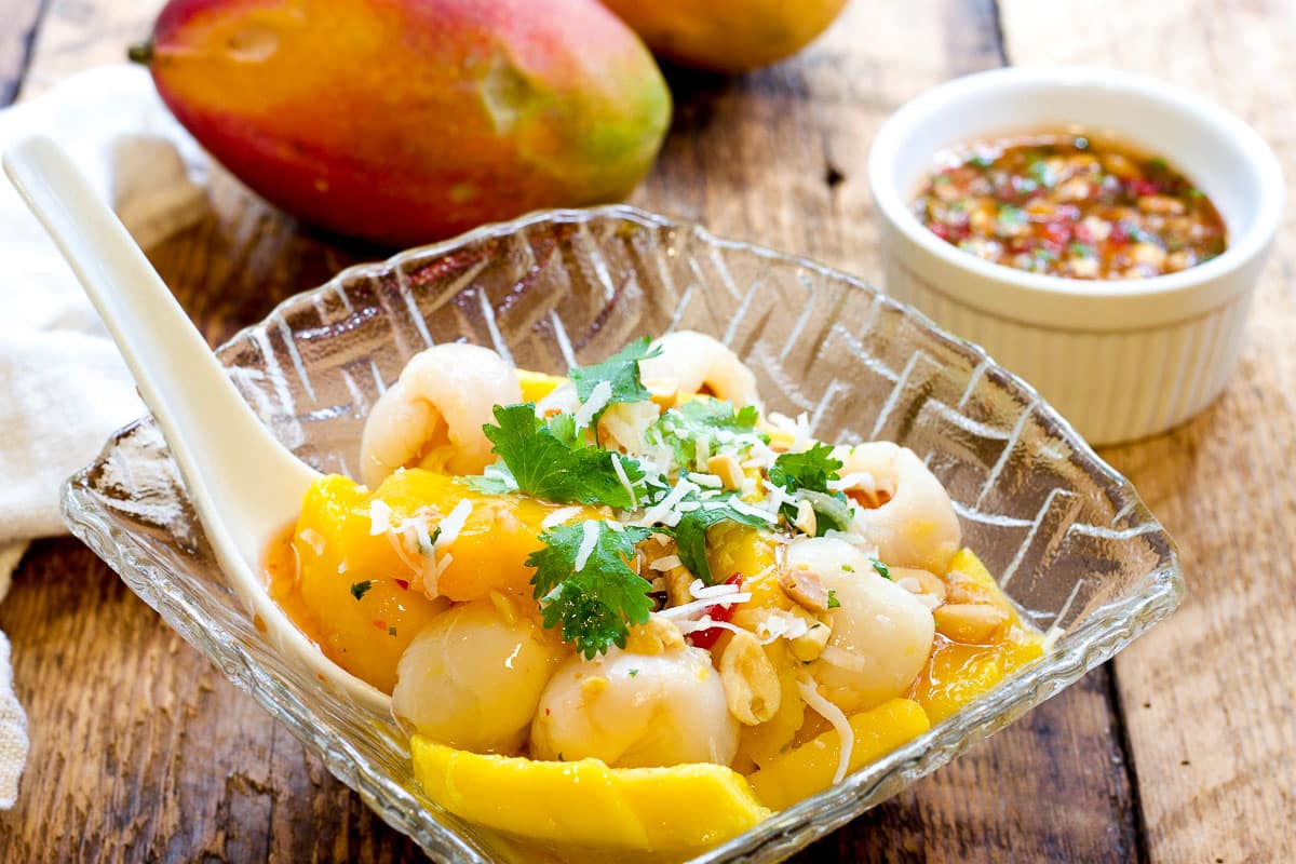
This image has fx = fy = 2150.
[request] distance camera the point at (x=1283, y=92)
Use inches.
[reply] Around 25.3 inches.
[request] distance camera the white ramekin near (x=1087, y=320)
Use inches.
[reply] Around 19.1 inches.
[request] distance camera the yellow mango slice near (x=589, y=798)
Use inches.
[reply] Around 13.9 inches.
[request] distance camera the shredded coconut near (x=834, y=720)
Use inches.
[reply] Around 14.8 inches.
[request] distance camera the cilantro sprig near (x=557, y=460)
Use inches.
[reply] Around 15.2 inches.
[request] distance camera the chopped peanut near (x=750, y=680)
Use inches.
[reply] Around 14.6 inches.
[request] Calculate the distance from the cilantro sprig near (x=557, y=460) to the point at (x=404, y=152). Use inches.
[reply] Around 6.2 inches.
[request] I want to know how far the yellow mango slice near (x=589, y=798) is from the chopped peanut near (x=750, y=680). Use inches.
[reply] Around 1.5 inches.
